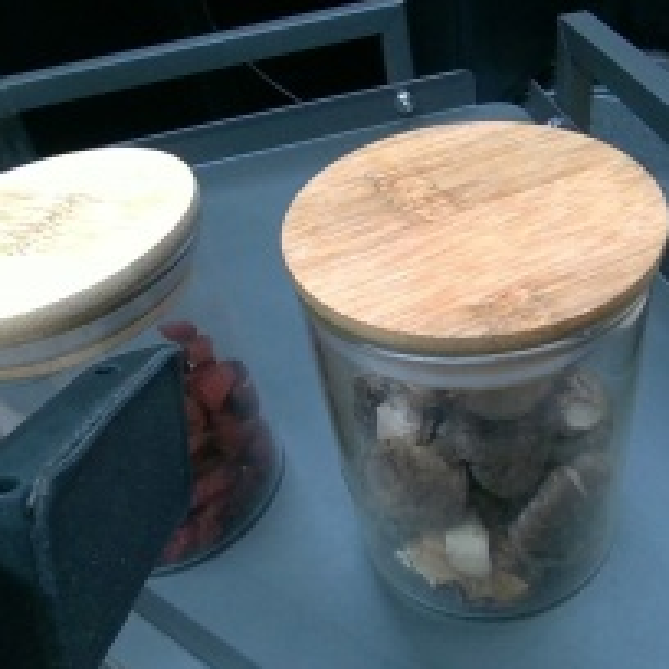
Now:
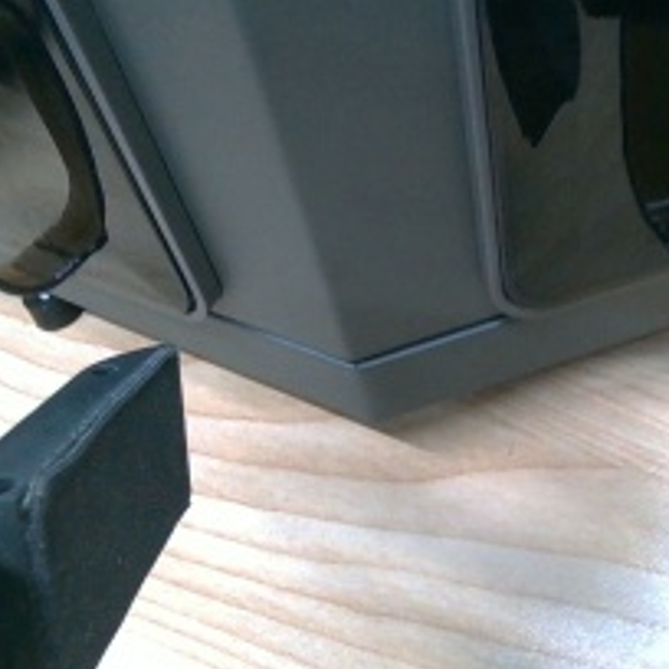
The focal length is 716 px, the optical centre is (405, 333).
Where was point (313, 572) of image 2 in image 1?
out of view
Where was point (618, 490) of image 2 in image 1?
out of view
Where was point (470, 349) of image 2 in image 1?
out of view
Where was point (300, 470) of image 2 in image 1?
out of view
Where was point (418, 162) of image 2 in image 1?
out of view
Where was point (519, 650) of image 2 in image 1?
out of view
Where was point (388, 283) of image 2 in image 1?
out of view
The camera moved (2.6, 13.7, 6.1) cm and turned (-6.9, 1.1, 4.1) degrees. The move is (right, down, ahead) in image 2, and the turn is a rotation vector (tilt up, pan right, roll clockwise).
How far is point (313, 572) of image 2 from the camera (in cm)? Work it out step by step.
In image 1: out of view, so can't triangulate
Depth by eye ≈ 16.0 cm
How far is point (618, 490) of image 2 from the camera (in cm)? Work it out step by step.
In image 1: out of view, so can't triangulate
Depth by eye ≈ 16.0 cm
